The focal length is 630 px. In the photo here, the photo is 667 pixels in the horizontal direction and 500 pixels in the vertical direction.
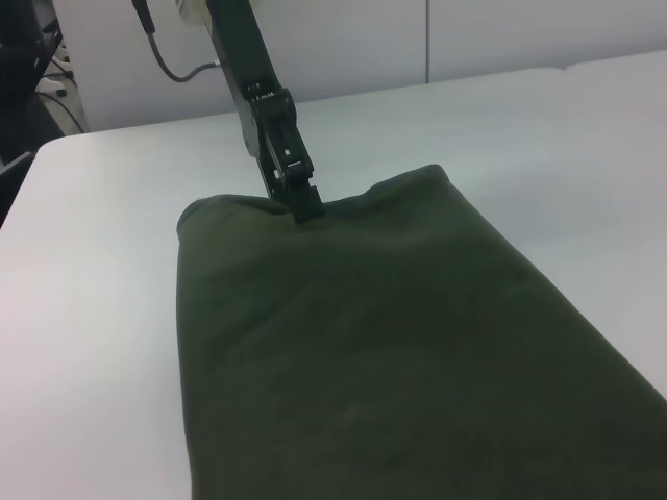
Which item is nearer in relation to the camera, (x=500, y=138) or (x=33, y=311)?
(x=33, y=311)

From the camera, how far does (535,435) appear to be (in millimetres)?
280

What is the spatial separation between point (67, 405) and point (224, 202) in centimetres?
17.4

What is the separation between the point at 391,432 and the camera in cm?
28.5

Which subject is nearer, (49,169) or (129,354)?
(129,354)

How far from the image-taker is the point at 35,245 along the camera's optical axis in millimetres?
473

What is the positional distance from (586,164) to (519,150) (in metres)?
0.060

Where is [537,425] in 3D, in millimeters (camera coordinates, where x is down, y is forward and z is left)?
(78, 284, -88)

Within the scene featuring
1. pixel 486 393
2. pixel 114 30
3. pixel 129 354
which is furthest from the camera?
pixel 114 30

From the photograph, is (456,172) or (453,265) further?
(456,172)

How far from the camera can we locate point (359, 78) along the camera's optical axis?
758mm

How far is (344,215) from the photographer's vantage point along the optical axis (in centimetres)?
43.9

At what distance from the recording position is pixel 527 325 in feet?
1.130

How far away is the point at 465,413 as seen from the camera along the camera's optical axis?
0.293m

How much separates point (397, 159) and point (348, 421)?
12.49 inches

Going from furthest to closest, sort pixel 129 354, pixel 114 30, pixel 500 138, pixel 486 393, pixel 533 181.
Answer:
pixel 114 30, pixel 500 138, pixel 533 181, pixel 129 354, pixel 486 393

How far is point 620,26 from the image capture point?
2.570ft

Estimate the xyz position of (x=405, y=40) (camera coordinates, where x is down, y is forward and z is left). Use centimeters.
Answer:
(-24.9, 74.5, -7.8)

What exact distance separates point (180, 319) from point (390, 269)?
12.8 cm

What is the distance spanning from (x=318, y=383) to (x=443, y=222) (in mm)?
167

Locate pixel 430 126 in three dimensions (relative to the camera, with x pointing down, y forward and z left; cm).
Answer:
(-12.4, 62.7, -9.0)

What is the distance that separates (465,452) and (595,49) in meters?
0.674

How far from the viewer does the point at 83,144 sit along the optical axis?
0.648 m
